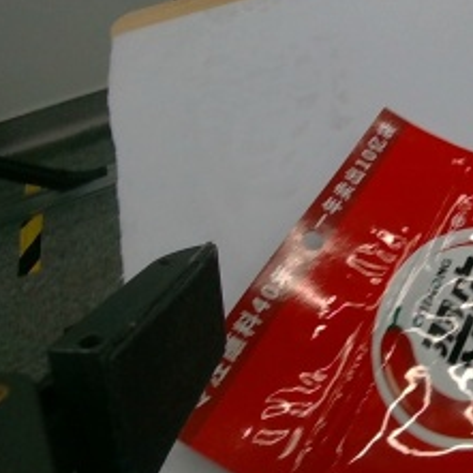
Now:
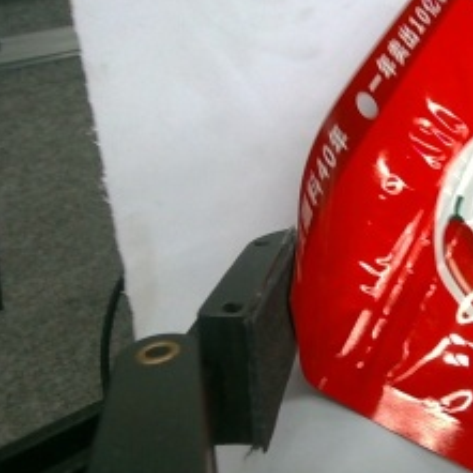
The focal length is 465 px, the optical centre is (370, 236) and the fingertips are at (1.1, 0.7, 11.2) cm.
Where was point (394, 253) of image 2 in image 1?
[332, 365]
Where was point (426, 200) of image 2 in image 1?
[367, 312]
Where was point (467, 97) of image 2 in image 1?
[411, 216]
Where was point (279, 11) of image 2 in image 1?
[267, 158]
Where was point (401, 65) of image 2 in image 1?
[347, 200]
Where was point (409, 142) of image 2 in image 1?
[351, 264]
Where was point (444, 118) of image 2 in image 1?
[386, 239]
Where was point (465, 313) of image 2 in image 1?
[395, 418]
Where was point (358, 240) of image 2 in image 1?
[296, 357]
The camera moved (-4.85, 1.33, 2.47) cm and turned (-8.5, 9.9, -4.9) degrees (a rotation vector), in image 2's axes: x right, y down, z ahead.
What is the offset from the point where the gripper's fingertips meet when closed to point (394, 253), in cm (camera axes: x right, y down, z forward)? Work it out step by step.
Match in image 1: (332, 365)
Lens distortion: small
Corrected for the turn = (332, 365) rotated by (8.5, -9.9, 4.9) degrees = (243, 289)
Shift in x = 243 - 394 = -151 px
Pixels from centre = 243 - 370 = -127 px
Depth = (focal length * move right - pixels from centre * move ahead) / shift = (465 * (-4.85) - (-127) * 2.47) / (-151) = (-2255.25 - (-313.69)) / (-151) = -1941.56 / (-151) = 12.9 cm
Right of the camera = (x - centre x) * depth / focal length = (394 - 370) * 12.9 / 465 = 0.7 cm
Down from the camera = (y - centre y) * depth / focal length = (253 - 236) * 12.9 / 465 = 0.5 cm
Offset = (right, down, depth) - fingertips = (0.7, 0.5, 12.9) - (1.1, 0.7, 11.2) = (-0.4, -0.2, 1.7) cm
Between the fingers? no
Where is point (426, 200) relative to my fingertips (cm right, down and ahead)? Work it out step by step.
Match in image 1: (367, 312)
Lens distortion: small
Corrected for the turn = (367, 312) rotated by (8.5, -9.9, 4.9) degrees = (283, 239)
Shift in x = 283 - 426 = -143 px
Pixels from centre = 283 - 370 = -87 px
Depth = (focal length * move right - pixels from centre * move ahead) / shift = (465 * (-4.85) - (-87) * 2.47) / (-143) = (-2255.25 - (-214.89)) / (-143) = -2040.36 / (-143) = 14.3 cm
Right of the camera = (x - centre x) * depth / focal length = (426 - 370) * 14.3 / 465 = 1.7 cm
Down from the camera = (y - centre y) * depth / focal length = (200 - 236) * 14.3 / 465 = -1.1 cm
Offset = (right, down, depth) - fingertips = (1.7, -1.1, 14.3) - (1.1, 0.7, 11.2) = (0.6, -1.8, 3.1) cm
Between the fingers? no
